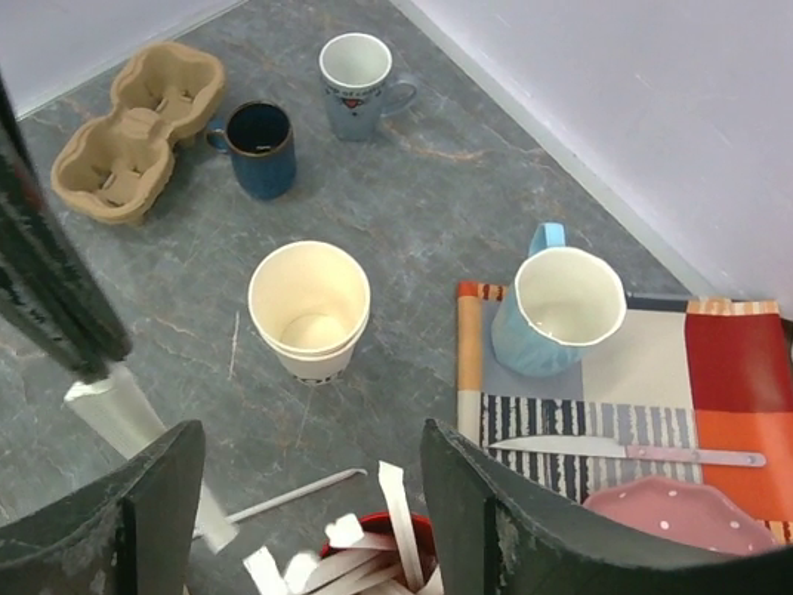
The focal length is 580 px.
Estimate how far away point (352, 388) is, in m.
0.53
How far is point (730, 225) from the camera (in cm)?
52.2
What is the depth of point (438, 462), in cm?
13.1
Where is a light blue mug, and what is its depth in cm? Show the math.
Pixel: (564, 304)
Opposite edges: (530, 376), (590, 255)
Apparent size = sqrt((590 - 530)^2 + (376 - 255)^2) = 135 px
Physical size ≈ 11.0 cm
Depth = focal length * physical size / apparent size = 580 * 11.0 / 135 = 47.3 cm
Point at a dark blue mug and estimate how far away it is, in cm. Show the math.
Pixel: (255, 136)
Opposite edges: (234, 111), (291, 187)
Apparent size = sqrt((291 - 234)^2 + (187 - 111)^2) = 95 px
Physical size ≈ 8.9 cm
Depth = focal length * physical size / apparent size = 580 * 8.9 / 95 = 54.3 cm
